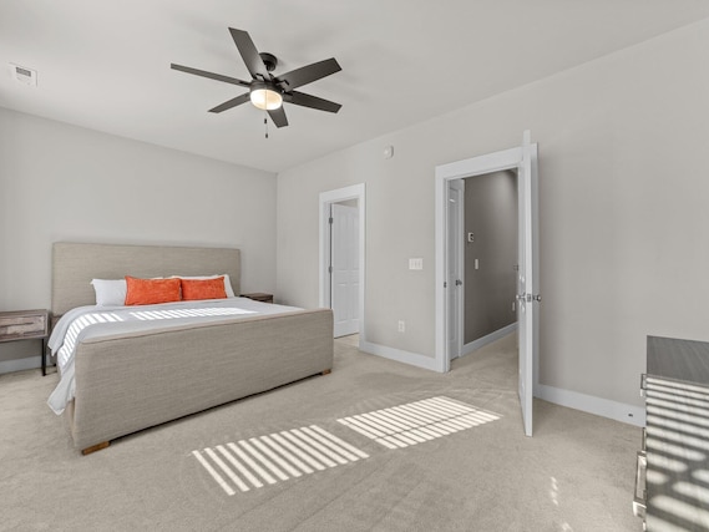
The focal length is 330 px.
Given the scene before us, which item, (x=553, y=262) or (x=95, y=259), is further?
(x=95, y=259)

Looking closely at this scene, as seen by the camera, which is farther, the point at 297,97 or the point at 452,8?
the point at 297,97

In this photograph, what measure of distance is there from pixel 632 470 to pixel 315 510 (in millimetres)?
1721

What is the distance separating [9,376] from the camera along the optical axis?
3.18m

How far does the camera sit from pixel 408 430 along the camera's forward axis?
2.27 metres

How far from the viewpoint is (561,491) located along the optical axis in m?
1.70

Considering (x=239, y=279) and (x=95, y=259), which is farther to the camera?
(x=239, y=279)

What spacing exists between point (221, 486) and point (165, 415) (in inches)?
32.7

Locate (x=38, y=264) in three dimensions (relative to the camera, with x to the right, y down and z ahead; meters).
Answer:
(-3.41, -0.01, 3.46)

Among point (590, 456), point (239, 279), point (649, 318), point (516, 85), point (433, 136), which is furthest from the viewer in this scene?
point (239, 279)

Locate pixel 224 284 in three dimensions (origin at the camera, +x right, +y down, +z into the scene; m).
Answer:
(-1.74, 0.25, 4.37)

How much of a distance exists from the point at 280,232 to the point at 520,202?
3864mm

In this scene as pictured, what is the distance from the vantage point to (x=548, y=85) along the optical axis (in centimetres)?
280

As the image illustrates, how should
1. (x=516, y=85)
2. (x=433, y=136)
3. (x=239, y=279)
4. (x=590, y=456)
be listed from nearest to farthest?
1. (x=590, y=456)
2. (x=516, y=85)
3. (x=433, y=136)
4. (x=239, y=279)

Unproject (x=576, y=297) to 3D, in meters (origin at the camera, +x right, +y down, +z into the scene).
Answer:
(1.75, 0.25, 2.69)

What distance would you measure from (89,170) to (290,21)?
3172mm

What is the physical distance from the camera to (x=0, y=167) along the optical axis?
3.24 metres

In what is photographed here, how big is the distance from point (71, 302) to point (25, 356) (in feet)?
2.26

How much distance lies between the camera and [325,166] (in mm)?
4750

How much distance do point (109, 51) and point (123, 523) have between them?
116 inches

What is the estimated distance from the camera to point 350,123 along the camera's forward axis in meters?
3.66

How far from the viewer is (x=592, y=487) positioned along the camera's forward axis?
68.1 inches

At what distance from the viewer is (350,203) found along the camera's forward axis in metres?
5.61
